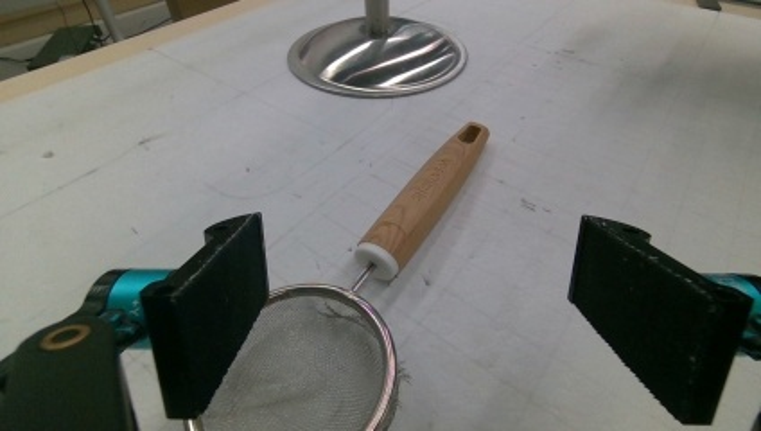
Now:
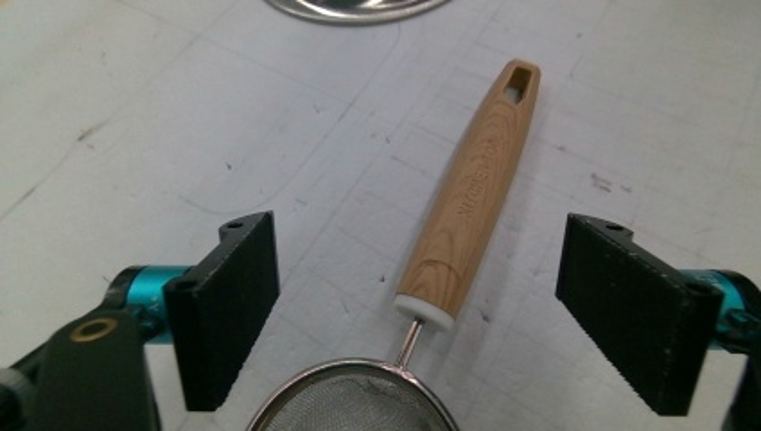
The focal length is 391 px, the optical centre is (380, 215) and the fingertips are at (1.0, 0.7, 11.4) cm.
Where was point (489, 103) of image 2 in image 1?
[446, 142]
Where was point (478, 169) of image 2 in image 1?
[431, 175]
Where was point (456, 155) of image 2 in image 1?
[417, 172]
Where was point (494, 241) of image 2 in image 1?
[440, 232]
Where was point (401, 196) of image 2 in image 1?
[374, 199]
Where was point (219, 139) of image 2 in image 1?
[244, 153]
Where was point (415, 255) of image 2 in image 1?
[375, 223]
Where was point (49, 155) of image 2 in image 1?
[114, 150]
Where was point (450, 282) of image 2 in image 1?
[398, 237]
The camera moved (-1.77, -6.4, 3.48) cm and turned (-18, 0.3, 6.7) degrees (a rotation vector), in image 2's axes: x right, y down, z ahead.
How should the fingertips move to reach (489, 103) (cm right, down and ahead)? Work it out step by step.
Match in image 1: (446, 142)
Lens distortion: small
With the camera's turn undone = (446, 142) rotated by (18, -0.3, -6.7) degrees = (434, -6)
Disparity in y = -6 − 103 = -109 px
Pixels from centre = -6 − 215 = -221 px
Depth = (focal length × move down − pixels from centre × move ahead) ÷ disparity = (391 × (-6.4) − (-221) × 3.48) ÷ (-109) = (-2502.4 − (-769.08)) ÷ (-109) = -1733.32 ÷ (-109) = 15.9 cm
Right of the camera = (x − centre x) × depth ÷ focal length = (489 − 380) × 15.9 ÷ 391 = 4.4 cm
Down from the camera = (y − centre y) × depth ÷ focal length = (103 − 215) × 15.9 ÷ 391 = -4.6 cm
Offset = (right, down, depth) − fingertips = (4.4, -4.6, 15.9) − (1.0, 0.7, 11.4) = (3.4, -5.3, 4.5) cm
Would closing now pinch that exact spot? no
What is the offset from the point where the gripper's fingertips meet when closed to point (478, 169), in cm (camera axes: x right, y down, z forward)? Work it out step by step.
Match in image 1: (431, 175)
Lens distortion: small
With the camera's turn undone = (431, 175) rotated by (18, -0.3, -6.7) degrees = (420, 36)
Disparity in y = 36 − 169 = -133 px
Pixels from centre = 36 − 215 = -179 px
Depth = (focal length × move down − pixels from centre × move ahead) ÷ disparity = (391 × (-6.4) − (-179) × 3.48) ÷ (-133) = (-2502.4 − (-622.92)) ÷ (-133) = -1879.48 ÷ (-133) = 14.1 cm
Right of the camera = (x − centre x) × depth ÷ focal length = (478 − 380) × 14.1 ÷ 391 = 3.5 cm
Down from the camera = (y − centre y) × depth ÷ focal length = (169 − 215) × 14.1 ÷ 391 = -1.7 cm
Offset = (right, down, depth) − fingertips = (3.5, -1.7, 14.1) − (1.0, 0.7, 11.4) = (2.5, -2.4, 2.7) cm
Would closing now pinch that exact spot? no
